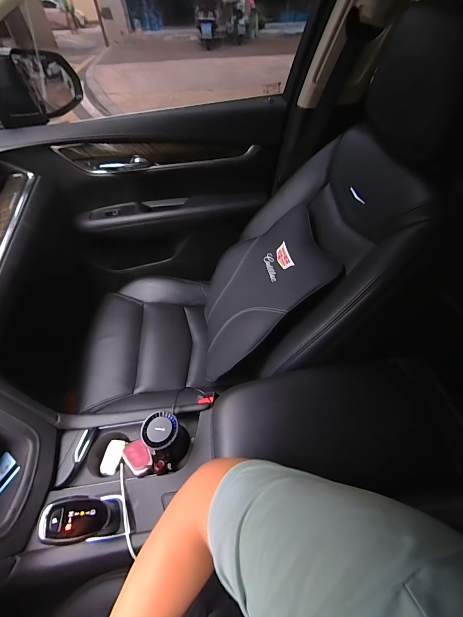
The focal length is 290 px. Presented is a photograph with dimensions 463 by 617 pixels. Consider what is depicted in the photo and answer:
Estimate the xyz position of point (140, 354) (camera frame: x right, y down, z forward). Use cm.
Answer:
(-26.9, 13.2, 88.5)

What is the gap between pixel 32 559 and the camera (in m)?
0.468

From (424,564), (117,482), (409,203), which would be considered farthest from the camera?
(117,482)

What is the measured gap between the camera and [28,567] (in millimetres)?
463

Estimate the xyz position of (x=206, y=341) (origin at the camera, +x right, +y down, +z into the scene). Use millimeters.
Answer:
(-80, 103, 952)

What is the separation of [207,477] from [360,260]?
0.449m

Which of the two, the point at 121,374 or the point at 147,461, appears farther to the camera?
the point at 121,374

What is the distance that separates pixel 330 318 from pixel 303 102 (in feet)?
1.959

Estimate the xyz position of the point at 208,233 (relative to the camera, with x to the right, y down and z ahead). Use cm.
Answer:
(-7.6, -26.1, 98.7)

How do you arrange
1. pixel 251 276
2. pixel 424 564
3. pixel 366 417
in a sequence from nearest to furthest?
pixel 424 564, pixel 366 417, pixel 251 276

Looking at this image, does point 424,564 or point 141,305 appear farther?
point 141,305

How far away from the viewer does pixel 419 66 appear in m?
0.448

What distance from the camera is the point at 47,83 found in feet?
3.964

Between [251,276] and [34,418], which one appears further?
[251,276]

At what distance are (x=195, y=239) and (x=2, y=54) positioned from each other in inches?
28.38

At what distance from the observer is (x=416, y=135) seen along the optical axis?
47.0 cm

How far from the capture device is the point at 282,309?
0.644m

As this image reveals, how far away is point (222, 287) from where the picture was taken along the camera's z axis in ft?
2.842

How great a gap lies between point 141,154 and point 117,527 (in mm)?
878

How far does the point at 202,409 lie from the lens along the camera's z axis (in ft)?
1.945

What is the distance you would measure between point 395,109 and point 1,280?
84.2cm

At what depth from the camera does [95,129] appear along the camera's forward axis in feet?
2.597

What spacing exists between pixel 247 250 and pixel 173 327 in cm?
35.1
